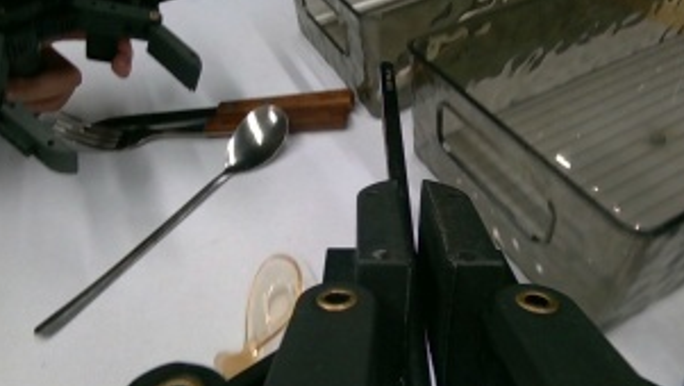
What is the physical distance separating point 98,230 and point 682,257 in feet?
0.99

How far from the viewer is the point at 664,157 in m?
0.28

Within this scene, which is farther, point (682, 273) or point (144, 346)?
point (144, 346)

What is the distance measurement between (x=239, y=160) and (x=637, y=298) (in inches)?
8.96

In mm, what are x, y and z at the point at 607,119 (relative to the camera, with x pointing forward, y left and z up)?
(305, -169, 47)

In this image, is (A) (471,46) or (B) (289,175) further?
(B) (289,175)

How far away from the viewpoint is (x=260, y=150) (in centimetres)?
31.4

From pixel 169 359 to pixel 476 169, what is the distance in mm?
173

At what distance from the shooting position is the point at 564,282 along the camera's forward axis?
0.21 meters

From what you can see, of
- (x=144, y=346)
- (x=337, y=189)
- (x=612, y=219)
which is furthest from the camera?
(x=337, y=189)

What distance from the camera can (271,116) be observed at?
1.054 feet

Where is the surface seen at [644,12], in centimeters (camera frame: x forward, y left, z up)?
(32.5, -20.6, 12.3)

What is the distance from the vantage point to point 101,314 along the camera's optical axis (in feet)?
0.85

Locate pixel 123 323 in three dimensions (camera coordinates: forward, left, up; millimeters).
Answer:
(253, 109, -66)

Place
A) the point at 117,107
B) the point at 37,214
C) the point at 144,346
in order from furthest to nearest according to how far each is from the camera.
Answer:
1. the point at 117,107
2. the point at 37,214
3. the point at 144,346

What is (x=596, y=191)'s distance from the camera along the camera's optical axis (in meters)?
0.27

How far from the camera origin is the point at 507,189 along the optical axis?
0.722 feet

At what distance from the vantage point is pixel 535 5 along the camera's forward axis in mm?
276

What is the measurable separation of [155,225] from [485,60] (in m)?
0.22

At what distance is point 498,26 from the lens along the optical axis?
275 mm

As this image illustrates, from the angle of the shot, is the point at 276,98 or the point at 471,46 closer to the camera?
the point at 471,46

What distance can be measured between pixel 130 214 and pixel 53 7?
0.411 feet

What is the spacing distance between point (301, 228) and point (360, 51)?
11.7 centimetres
